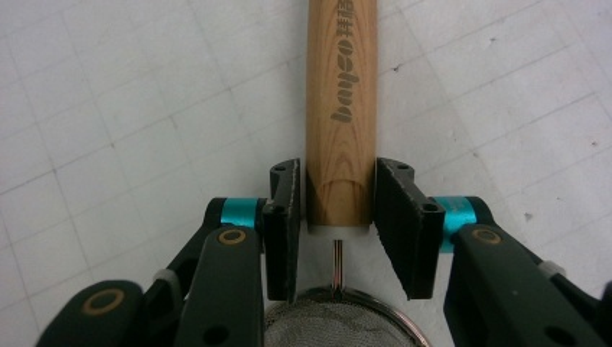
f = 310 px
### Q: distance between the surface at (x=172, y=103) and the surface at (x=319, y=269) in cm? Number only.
8.0

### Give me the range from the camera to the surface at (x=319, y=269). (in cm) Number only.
9.9

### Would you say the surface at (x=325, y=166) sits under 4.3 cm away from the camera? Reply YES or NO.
NO

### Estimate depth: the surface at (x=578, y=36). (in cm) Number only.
11.0

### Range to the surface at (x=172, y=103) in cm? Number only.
11.6

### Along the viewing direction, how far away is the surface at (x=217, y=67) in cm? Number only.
11.6

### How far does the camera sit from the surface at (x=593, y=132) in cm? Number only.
10.6

